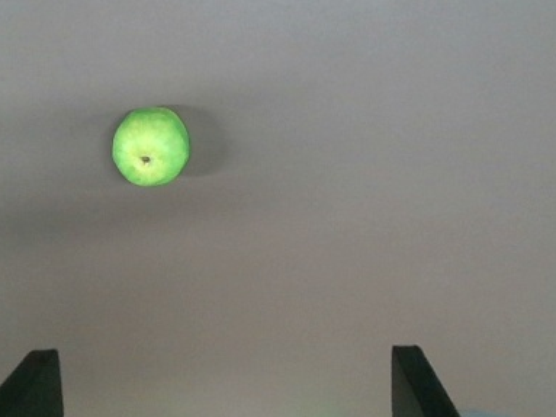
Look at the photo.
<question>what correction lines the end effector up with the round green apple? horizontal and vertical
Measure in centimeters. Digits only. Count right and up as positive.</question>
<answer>[-9.5, 2.8]</answer>
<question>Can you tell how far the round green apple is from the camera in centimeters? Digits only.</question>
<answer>54.1</answer>
